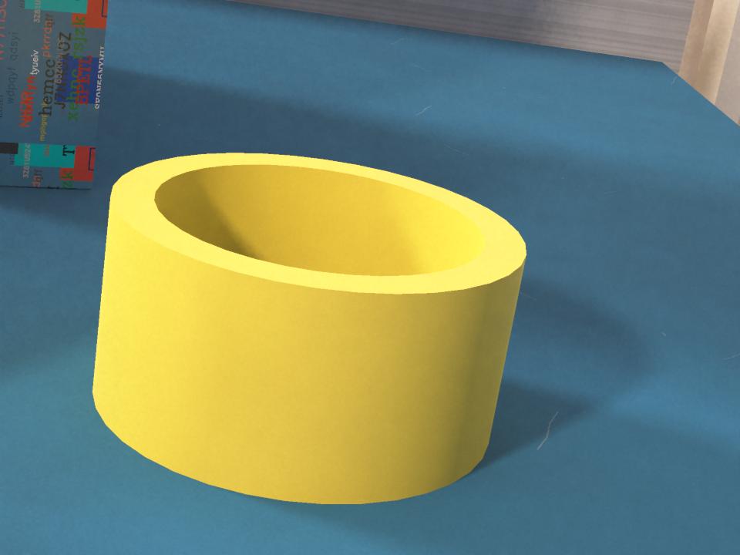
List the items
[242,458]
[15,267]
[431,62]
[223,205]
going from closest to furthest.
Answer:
[242,458]
[223,205]
[15,267]
[431,62]

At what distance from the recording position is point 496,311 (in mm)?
304

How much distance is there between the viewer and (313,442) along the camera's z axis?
0.290 m

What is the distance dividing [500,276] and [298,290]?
0.048 m

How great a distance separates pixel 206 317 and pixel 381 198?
0.086 meters

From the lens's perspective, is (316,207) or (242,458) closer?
(242,458)

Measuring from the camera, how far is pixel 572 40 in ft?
2.856

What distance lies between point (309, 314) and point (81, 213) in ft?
0.607

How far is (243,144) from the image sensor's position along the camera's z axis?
551 millimetres

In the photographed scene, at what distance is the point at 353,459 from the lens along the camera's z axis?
0.294 m

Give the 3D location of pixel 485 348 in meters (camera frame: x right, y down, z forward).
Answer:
(0.025, 0.015, 0.305)

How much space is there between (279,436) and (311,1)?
59.8 centimetres

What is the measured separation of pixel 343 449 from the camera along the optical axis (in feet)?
0.958

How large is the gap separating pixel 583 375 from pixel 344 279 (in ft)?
0.391

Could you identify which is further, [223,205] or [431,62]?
[431,62]

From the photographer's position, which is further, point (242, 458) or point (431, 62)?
point (431, 62)

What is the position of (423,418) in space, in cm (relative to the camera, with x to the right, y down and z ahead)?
(1.1, 3.0, 29.8)

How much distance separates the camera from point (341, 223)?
1.191 feet

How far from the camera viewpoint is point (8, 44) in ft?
1.447

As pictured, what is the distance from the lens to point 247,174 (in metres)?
0.353

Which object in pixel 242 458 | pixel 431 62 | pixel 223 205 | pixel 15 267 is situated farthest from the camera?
pixel 431 62

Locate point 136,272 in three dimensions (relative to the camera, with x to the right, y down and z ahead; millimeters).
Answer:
(-49, -1, 296)

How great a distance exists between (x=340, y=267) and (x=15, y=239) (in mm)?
108
